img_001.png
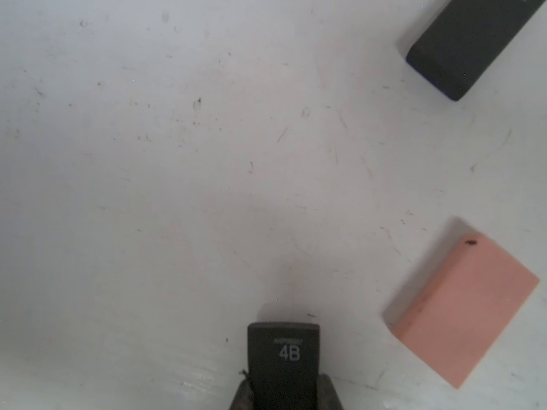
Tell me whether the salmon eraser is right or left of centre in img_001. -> right
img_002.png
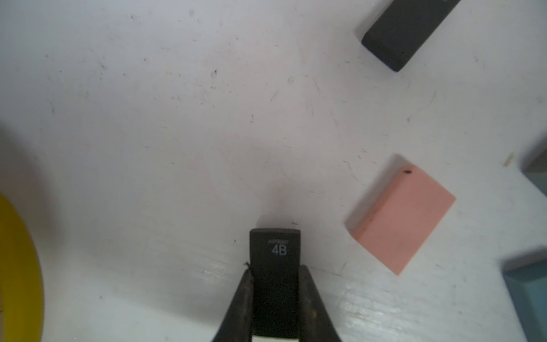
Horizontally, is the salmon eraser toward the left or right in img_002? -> right
